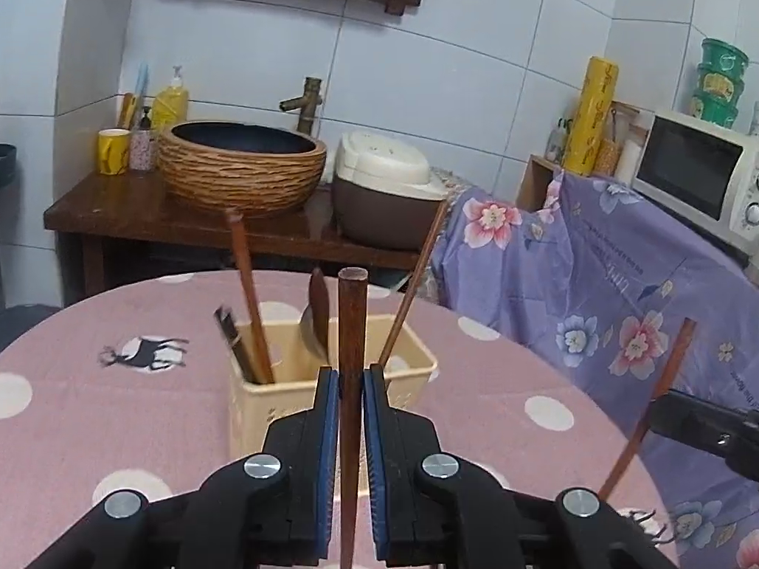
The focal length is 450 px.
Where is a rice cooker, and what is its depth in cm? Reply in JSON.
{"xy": [388, 196], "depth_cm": 83.8}
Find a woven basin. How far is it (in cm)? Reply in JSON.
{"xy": [257, 169], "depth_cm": 83.9}
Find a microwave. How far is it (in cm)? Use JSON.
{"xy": [712, 176], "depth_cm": 78.7}
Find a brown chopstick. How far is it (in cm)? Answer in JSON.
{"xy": [400, 319], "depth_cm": 36.1}
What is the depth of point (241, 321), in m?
0.59
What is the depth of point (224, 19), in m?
1.06
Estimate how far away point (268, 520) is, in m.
0.07
